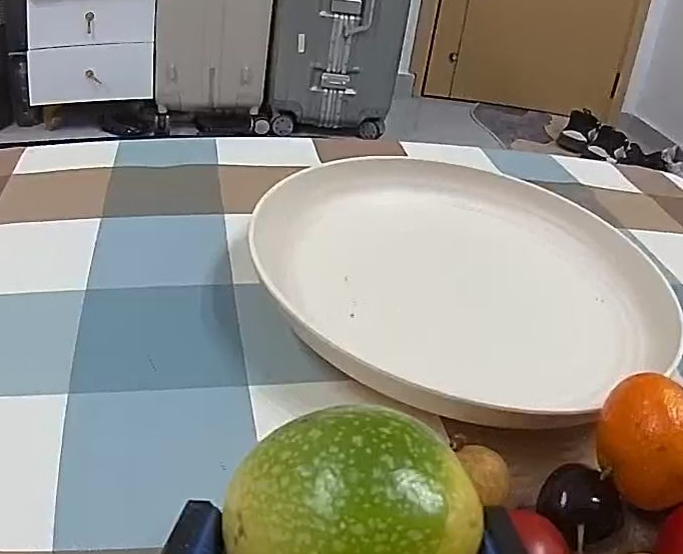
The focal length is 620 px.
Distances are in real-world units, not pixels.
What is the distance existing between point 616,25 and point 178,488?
3184 millimetres

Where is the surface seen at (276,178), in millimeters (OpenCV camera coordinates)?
(-42, -65, 400)

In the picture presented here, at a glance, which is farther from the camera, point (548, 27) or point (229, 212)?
point (548, 27)

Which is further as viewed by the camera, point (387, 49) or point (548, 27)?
point (548, 27)

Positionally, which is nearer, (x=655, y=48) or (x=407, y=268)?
(x=407, y=268)

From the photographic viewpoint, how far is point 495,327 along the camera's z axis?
0.286 m

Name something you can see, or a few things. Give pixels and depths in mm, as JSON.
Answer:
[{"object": "large cream plate", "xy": [464, 291], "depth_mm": 306}, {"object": "round speckled green fruit", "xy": [354, 521], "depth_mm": 93}, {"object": "table stand suitcases", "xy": [349, 1], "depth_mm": 1844}]

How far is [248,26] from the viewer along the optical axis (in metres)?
1.862

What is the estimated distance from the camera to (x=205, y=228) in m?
0.337

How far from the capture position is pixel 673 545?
16.7cm

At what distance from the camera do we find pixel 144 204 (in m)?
0.353

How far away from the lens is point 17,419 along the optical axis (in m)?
0.204

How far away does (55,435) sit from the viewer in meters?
0.200

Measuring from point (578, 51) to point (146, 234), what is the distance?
293.5cm

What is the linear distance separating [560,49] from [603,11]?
0.318 meters

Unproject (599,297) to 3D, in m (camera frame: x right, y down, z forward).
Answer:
(0.136, 0.008, 0.306)

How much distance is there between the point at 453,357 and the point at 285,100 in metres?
1.852

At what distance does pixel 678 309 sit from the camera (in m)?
0.271
